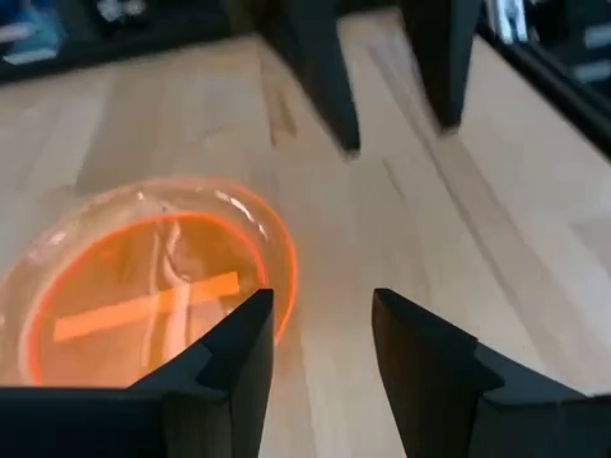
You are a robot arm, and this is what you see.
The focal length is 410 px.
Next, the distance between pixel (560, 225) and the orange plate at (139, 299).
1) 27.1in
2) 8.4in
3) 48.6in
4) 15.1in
2
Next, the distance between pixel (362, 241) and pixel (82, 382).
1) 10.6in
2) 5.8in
2
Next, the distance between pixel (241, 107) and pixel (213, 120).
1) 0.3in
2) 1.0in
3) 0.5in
2
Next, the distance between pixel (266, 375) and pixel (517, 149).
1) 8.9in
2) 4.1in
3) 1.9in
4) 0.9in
1
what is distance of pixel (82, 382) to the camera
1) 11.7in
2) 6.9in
2
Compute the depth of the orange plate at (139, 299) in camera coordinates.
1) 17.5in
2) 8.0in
2
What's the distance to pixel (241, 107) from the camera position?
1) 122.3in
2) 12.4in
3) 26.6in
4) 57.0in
2
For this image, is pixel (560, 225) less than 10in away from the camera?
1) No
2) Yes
2
